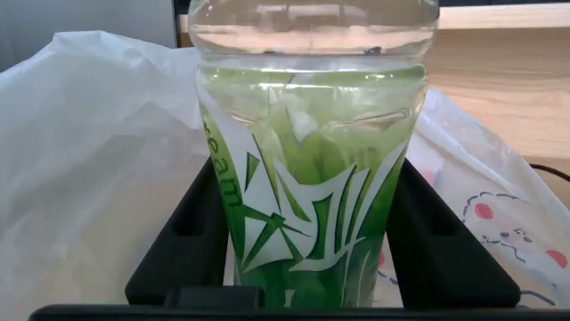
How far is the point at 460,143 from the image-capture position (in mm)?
175

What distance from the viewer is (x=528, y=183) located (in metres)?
0.155

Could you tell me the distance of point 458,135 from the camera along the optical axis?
0.174 metres

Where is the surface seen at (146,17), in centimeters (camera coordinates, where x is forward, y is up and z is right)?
(26.2, 13.0, -12.6)

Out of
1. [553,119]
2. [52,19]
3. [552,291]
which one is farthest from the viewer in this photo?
[553,119]

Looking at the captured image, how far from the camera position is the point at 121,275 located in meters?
0.147

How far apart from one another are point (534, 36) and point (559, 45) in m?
0.025

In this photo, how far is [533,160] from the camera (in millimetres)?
326

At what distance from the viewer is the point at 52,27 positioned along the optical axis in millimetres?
263

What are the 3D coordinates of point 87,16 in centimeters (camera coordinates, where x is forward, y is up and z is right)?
(26.1, 13.1, -17.9)

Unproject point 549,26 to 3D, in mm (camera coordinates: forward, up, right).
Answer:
(252, 117, 233)

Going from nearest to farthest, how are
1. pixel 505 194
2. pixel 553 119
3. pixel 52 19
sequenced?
pixel 505 194 < pixel 52 19 < pixel 553 119

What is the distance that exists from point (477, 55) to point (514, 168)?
211 mm

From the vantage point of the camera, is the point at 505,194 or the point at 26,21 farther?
the point at 26,21

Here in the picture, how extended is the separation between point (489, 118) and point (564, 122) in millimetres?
75

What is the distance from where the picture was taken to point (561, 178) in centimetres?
28.5

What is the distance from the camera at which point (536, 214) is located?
0.151m

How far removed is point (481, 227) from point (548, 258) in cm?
3.3

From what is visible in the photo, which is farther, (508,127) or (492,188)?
(508,127)

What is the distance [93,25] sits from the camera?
26.3 cm

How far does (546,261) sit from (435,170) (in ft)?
0.232

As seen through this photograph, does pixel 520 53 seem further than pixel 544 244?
Yes
